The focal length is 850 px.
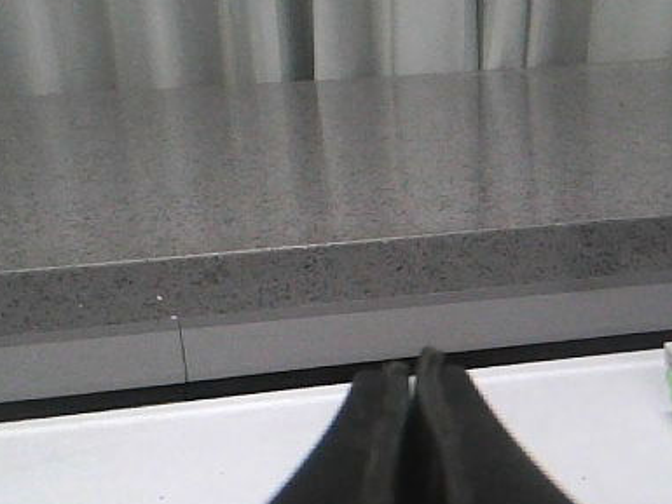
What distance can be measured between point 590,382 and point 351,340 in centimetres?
15.3

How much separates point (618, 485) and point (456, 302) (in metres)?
0.157

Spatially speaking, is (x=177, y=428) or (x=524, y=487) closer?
(x=524, y=487)

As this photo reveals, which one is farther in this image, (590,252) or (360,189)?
(360,189)

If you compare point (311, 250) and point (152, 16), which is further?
point (152, 16)

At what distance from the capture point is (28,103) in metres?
1.058

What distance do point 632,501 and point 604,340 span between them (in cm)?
16.1

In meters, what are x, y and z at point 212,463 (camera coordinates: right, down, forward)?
(-0.067, 0.115, 0.481)

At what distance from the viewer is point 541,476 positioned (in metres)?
0.084

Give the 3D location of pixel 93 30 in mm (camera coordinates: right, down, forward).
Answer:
(-309, -285, 1127)

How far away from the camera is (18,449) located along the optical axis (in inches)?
20.22

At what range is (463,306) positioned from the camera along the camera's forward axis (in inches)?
21.44

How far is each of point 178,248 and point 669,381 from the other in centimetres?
29.5

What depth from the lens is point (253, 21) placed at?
3.615 ft

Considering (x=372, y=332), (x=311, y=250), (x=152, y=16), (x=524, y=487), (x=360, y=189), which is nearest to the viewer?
(x=524, y=487)

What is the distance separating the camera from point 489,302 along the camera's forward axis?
545mm

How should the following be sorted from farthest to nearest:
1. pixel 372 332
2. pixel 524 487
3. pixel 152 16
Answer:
1. pixel 152 16
2. pixel 372 332
3. pixel 524 487

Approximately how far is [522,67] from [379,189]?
594 mm

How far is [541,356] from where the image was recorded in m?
0.561

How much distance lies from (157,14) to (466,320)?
70.1cm

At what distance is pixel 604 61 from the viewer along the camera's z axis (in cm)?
117.3

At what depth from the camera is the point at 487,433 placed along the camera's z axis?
9.5 cm

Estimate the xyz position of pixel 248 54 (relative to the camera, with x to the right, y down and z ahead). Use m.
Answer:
(-0.114, -0.259, 1.130)
